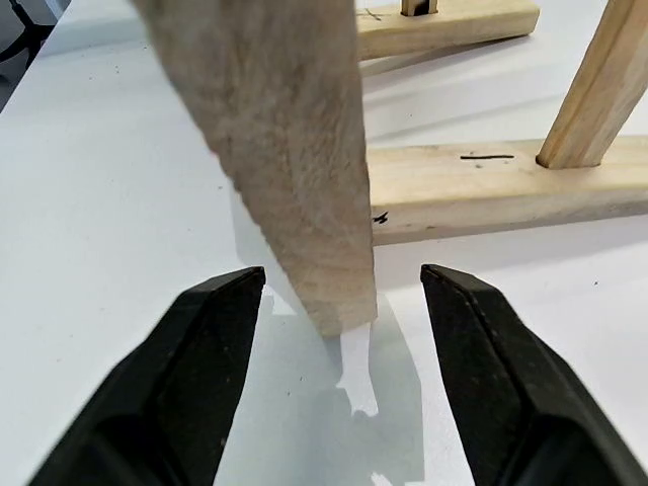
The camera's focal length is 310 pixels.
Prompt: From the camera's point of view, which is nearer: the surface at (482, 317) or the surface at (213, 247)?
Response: the surface at (482, 317)

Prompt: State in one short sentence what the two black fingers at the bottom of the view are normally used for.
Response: They are used for gripping and holding objects.

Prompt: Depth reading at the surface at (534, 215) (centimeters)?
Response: 14.6 cm

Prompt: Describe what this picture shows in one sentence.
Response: A wooden post is held up close to the camera between two black gripper fingers, with more wooden bars, some joined together, lying on a white surface behind it.

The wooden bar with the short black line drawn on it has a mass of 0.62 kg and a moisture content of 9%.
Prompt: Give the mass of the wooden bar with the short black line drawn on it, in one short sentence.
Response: The bar's mass is 0.62 kg.

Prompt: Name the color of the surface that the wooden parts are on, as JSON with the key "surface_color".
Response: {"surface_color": "white"}

